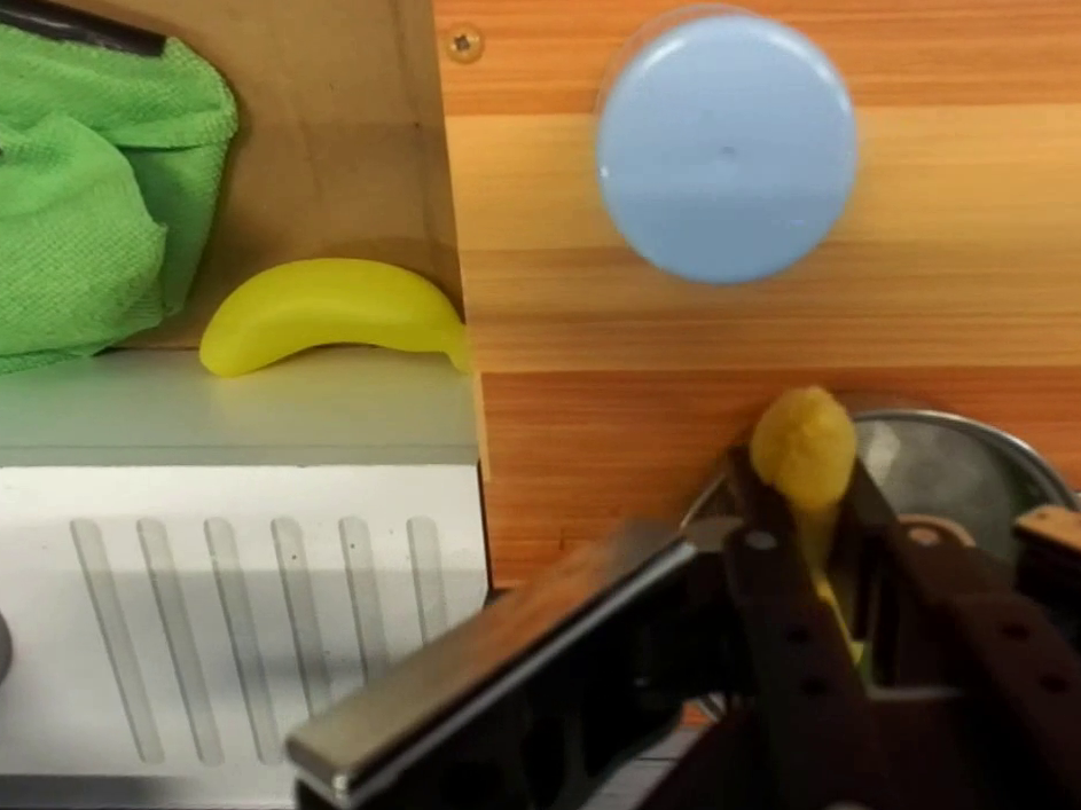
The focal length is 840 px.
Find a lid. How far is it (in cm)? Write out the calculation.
Pixel: (725, 141)
Edge pixels: (596, 148), (855, 148)
Span in the image = 855 − 596 = 259 px
True span ≈ 3.8 cm
Distance from the camera = focal length × true span ÷ span in the image = 840 × 3.8 ÷ 259 = 12.3 cm
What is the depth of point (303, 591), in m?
0.232
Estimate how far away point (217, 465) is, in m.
0.220
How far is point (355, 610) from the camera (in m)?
0.234
